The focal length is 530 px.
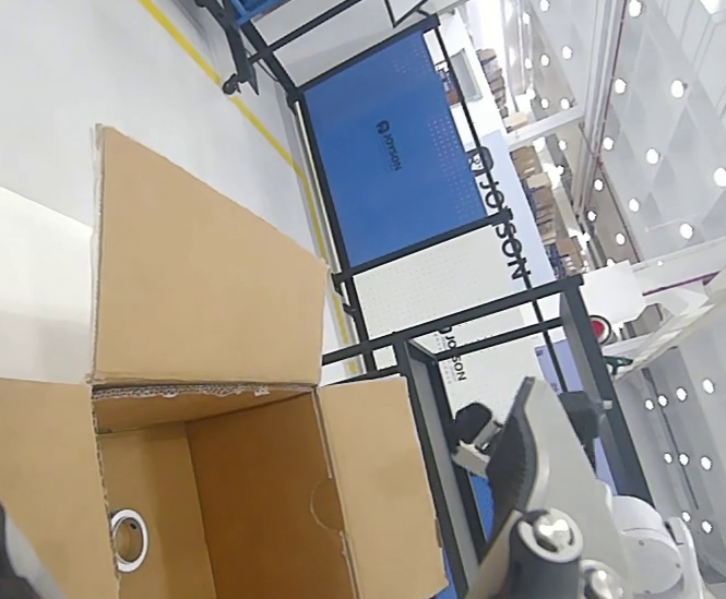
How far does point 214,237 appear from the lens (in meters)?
0.334

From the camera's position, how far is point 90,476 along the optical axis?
0.645 ft

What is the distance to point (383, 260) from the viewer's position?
3504 mm

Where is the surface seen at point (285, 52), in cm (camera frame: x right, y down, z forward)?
(-51.2, -161.7, 357.8)

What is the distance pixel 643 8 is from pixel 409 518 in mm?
5105

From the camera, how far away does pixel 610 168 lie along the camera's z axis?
17.884ft

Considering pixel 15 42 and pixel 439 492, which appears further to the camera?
pixel 15 42

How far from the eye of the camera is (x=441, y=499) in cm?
104.6

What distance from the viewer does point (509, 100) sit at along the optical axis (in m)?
4.938

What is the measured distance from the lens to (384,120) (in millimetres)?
3696

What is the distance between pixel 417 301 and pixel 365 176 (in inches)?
36.66

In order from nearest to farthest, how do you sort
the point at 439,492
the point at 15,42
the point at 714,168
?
the point at 439,492 → the point at 15,42 → the point at 714,168

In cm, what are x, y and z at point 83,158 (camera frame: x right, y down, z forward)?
(-81.6, -42.3, 147.3)

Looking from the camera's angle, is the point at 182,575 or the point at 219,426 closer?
the point at 182,575

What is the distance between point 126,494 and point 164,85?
82.73 inches

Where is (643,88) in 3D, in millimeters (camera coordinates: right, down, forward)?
(2293, -1722, 4883)

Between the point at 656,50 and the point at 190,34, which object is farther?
the point at 656,50

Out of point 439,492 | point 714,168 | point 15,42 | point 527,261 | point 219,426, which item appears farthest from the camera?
point 714,168

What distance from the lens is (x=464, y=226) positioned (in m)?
3.414

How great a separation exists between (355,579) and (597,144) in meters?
5.540

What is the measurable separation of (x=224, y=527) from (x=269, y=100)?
327.3 cm

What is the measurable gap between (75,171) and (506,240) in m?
2.547

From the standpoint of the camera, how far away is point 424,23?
368.9cm
